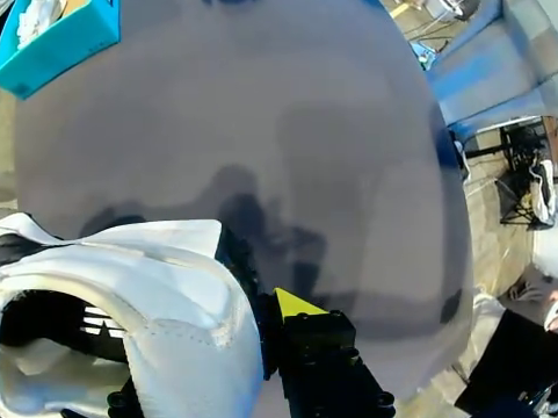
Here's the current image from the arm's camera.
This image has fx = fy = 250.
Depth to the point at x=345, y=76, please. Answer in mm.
409

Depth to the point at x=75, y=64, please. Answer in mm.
320

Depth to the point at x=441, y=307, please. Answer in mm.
448

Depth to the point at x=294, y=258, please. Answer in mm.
392

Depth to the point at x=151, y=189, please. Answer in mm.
356

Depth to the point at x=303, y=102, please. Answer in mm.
395

